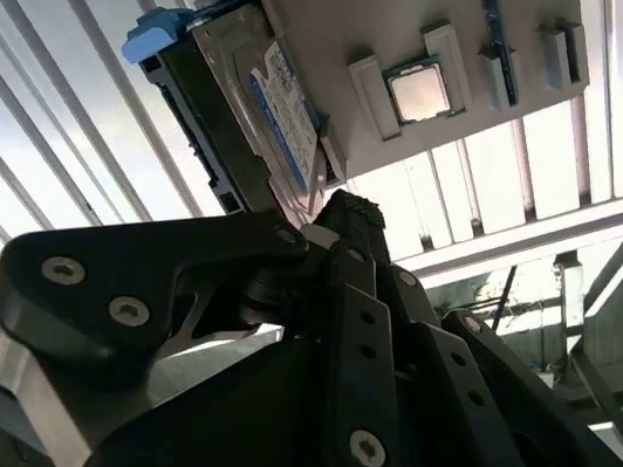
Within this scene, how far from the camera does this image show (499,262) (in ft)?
1.211

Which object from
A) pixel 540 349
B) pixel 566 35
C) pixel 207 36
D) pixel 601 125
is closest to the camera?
pixel 207 36

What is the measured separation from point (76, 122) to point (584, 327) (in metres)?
1.593

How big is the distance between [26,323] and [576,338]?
168.9 centimetres

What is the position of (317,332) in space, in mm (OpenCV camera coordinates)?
(1, 20, 94)

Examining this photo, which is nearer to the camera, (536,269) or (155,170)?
(155,170)

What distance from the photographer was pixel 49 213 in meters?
0.369

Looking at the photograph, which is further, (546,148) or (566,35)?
(546,148)

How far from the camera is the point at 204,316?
0.339ft

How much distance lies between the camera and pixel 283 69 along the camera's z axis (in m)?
0.254

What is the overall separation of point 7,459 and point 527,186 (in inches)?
94.52

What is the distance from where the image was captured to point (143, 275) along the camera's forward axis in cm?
8.1

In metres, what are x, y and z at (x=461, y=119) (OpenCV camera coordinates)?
(0.099, -0.074, 0.304)

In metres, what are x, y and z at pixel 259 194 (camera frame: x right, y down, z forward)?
(-0.020, -0.015, 0.177)

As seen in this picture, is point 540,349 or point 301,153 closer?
point 301,153

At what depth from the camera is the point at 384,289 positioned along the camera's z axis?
4.79 inches

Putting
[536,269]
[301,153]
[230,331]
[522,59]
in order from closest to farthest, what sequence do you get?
[230,331] < [301,153] < [522,59] < [536,269]

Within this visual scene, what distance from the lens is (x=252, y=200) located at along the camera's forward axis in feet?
0.585

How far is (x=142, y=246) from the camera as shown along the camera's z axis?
0.284 ft

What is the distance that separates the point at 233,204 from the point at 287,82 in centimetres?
10.4

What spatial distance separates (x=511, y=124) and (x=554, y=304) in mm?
1293

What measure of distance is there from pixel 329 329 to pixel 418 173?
0.879ft

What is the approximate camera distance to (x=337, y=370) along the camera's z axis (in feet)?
0.245
